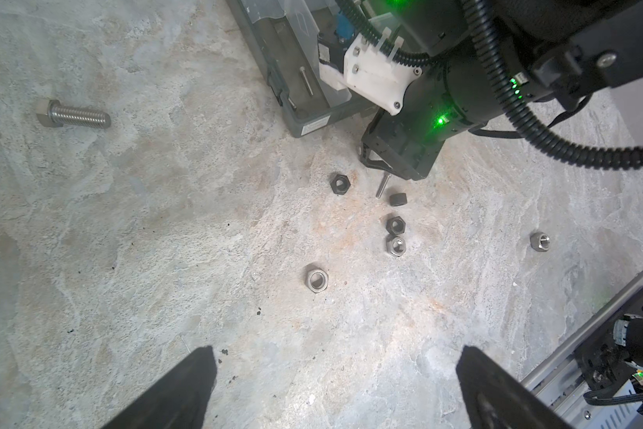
**Question:** Which of the black nuts near x=341, y=182 or the white screwed bracket near x=374, y=71 could the wrist camera touch with a shorter straight move? Format: JSON
**Answer:** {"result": "the white screwed bracket"}

**Question:** Is `depth(the white screwed bracket near x=374, y=71) - depth(the black nuts near x=341, y=182)` positive or negative? Format: JSON
**Answer:** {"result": "negative"}

